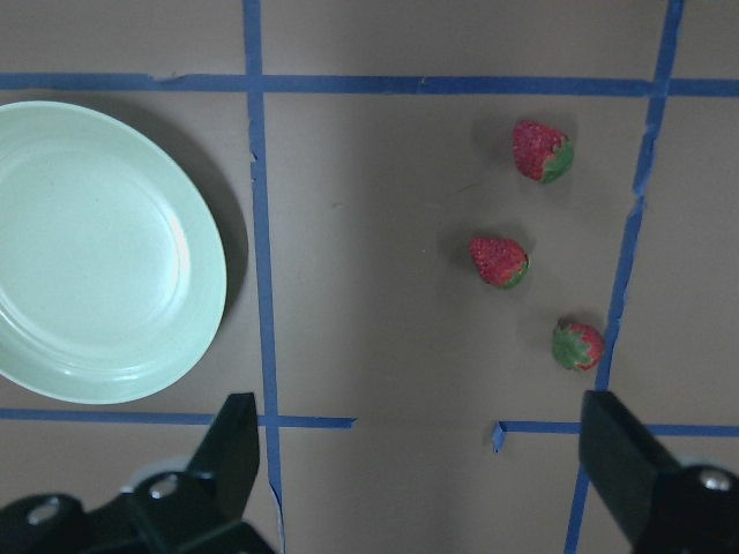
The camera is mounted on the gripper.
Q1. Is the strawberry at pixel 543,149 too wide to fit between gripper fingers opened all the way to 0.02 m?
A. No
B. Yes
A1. B

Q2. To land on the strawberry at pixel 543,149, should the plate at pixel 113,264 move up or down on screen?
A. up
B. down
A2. A

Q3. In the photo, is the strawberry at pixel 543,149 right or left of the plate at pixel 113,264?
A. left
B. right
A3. B

